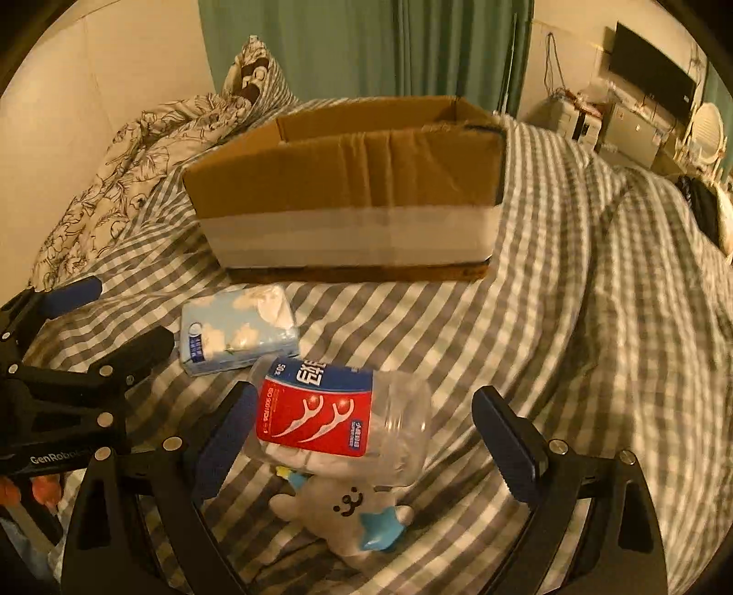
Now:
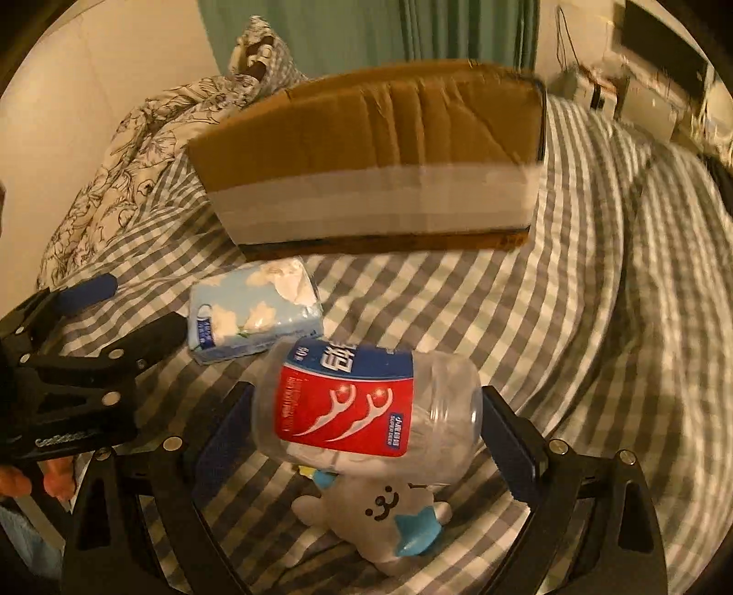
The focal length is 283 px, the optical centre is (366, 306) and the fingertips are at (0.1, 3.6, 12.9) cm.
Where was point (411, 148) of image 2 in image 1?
[381, 191]
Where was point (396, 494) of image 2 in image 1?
[361, 494]
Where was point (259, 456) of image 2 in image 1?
[241, 458]
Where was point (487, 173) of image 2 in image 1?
[448, 214]
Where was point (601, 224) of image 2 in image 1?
[566, 254]
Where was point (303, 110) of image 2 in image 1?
[287, 153]
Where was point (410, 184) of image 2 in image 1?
[380, 223]
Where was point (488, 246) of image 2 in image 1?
[451, 277]
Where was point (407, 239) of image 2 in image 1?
[377, 270]
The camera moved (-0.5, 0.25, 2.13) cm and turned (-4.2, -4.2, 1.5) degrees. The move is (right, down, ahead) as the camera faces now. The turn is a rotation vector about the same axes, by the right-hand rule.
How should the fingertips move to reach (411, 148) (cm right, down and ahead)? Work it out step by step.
In image 1: (381, 191)
Lens distortion: too large to triangulate
Depth ~ 12.3 cm
Right of the camera ~ 2.2 cm
Down from the camera ~ -7.8 cm
Offset = (right, down, depth) - fingertips = (2.2, -7.8, 12.3) - (0.1, 3.6, 12.9) = (2.1, -11.4, -0.6) cm
Would closing now pinch that exact spot? no
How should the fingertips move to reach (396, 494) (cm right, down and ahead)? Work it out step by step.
In image 1: (361, 494)
Lens distortion: too large to triangulate
Depth ~ 10.9 cm
Right of the camera ~ 1.4 cm
Down from the camera ~ 8.6 cm
Offset = (right, down, depth) - fingertips = (1.4, 8.6, 10.9) - (0.1, 3.6, 12.9) = (1.3, 5.0, -2.0) cm
Would closing now pinch that exact spot? no
